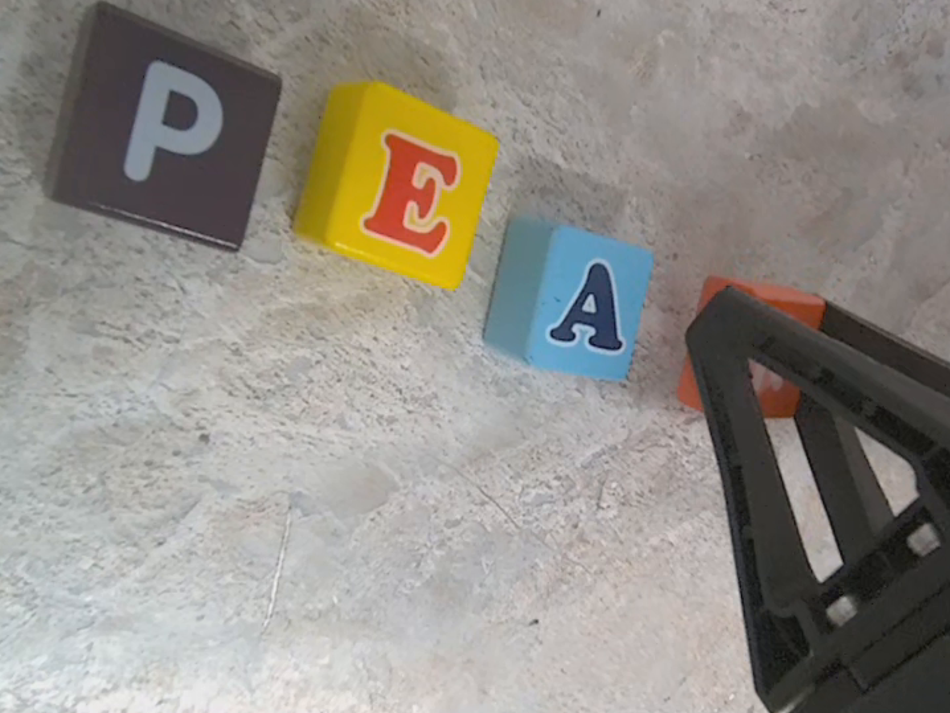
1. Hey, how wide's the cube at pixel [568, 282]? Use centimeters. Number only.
3.3
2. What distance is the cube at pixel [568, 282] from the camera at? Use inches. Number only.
7.3
